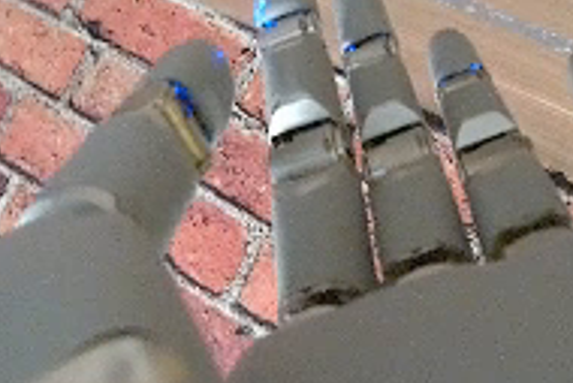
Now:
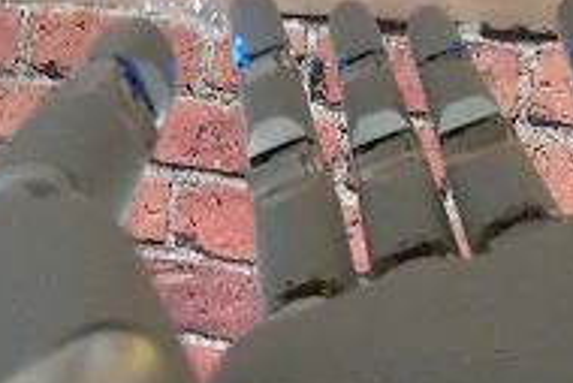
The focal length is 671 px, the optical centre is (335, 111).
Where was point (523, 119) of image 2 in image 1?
hidden
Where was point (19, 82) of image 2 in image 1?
[60, 27]
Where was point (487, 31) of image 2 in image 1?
hidden
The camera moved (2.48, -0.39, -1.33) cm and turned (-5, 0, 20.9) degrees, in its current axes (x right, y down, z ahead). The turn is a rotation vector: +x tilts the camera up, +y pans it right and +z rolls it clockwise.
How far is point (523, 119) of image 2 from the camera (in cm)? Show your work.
In image 1: hidden, so can't triangulate
Depth ≈ 55.9 cm
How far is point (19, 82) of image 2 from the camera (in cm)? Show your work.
In image 1: (60, 27)
Lens distortion: small, but non-square pixels can throw off triangulation
Depth ≈ 67.0 cm
